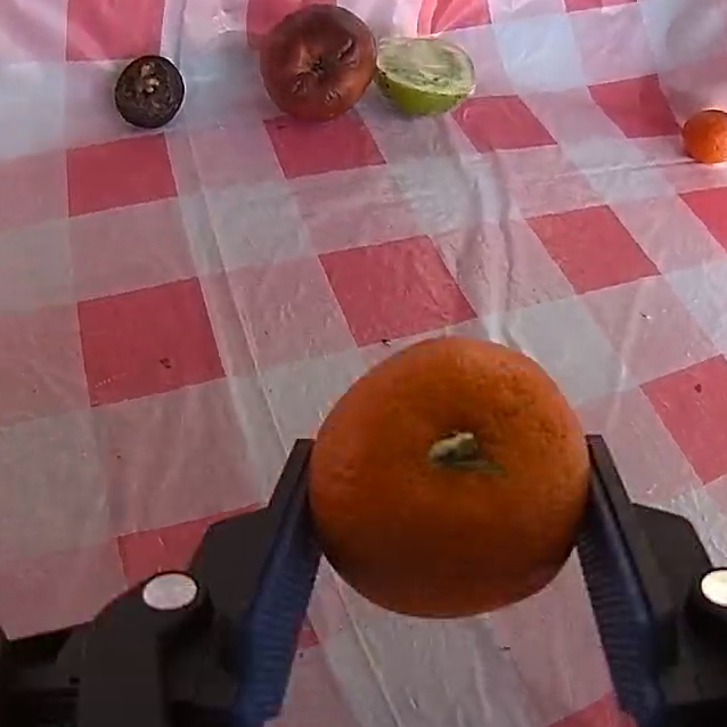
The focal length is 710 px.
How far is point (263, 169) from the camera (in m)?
0.356
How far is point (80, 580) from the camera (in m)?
0.200
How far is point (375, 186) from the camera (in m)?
0.364
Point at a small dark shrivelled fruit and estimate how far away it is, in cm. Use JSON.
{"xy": [148, 94], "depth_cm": 34.5}
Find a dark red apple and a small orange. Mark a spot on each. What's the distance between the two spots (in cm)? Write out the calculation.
Dark red apple: pixel (319, 52), depth: about 35.0 cm
Small orange: pixel (712, 135), depth: about 43.4 cm
Difference across the image: about 24.2 cm
Depth difference = 43.4 - 35.0 = 8.4 cm
Total distance = sqrt(difference across the image^2 + depth difference^2) = sqrt(24.2^2 + 8.4^2) = 25.6 cm
